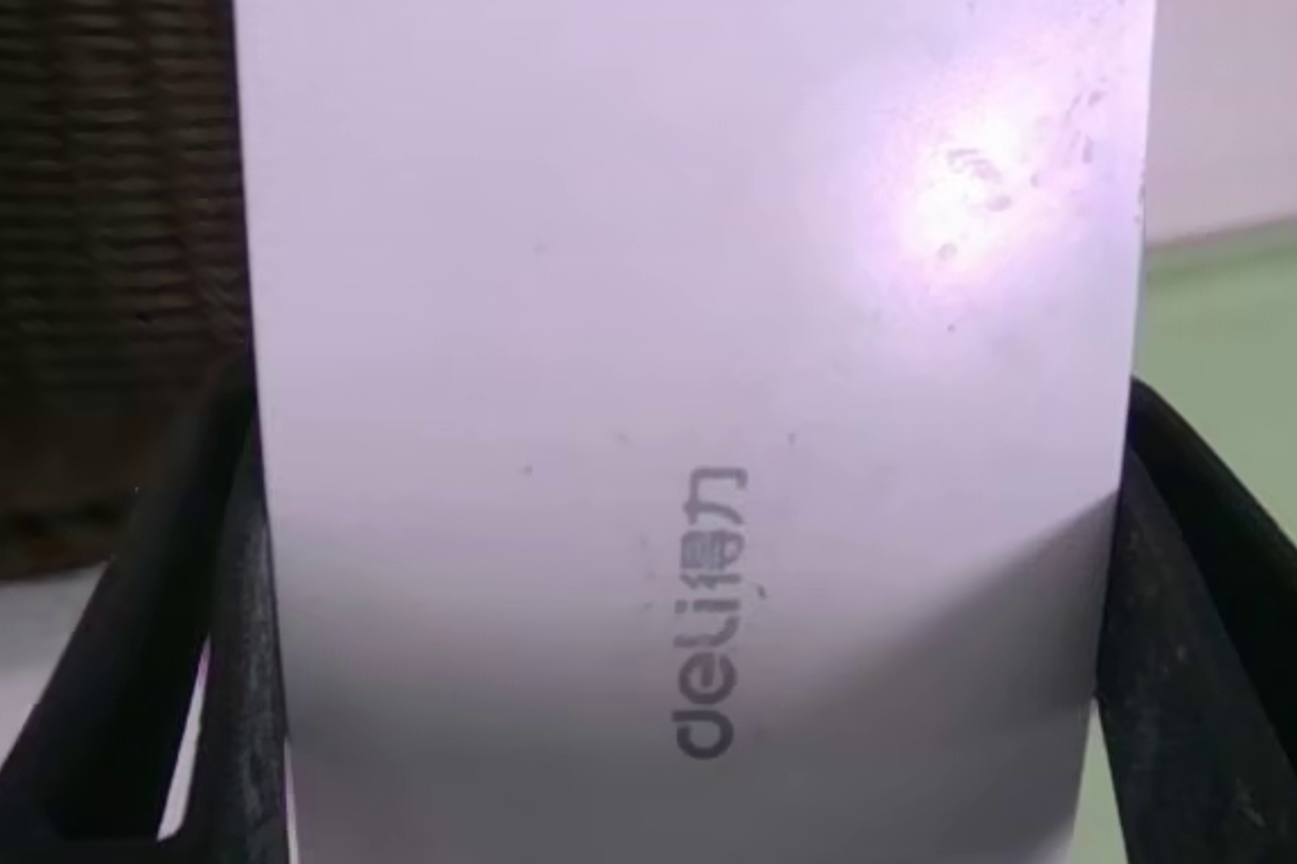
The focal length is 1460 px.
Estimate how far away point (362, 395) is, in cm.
11.1
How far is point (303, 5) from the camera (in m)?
0.104
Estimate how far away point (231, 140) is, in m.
0.348
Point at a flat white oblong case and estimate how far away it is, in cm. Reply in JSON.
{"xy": [684, 296], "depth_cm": 11.0}
